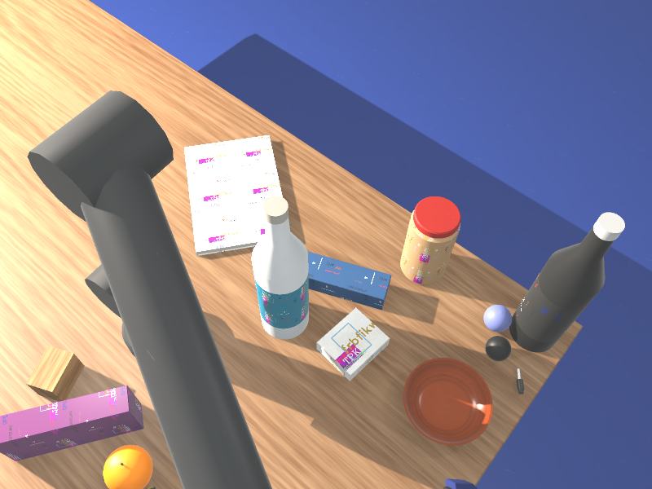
> How much is the distance from the bottle at 281,274 to the block at 55,374 (centimetres)? Number only.
36.5
> Can you see whether the spot at pixel 208,230 or the jar at 430,240 is farther from the camera?
spot at pixel 208,230
> Give the depth of the bottle at 281,274 relative to the camera. I need it in centimetres. Number only.
78.2
> Which lies at the greater depth: the spot at pixel 318,282 or the spot at pixel 632,197?
spot at pixel 632,197
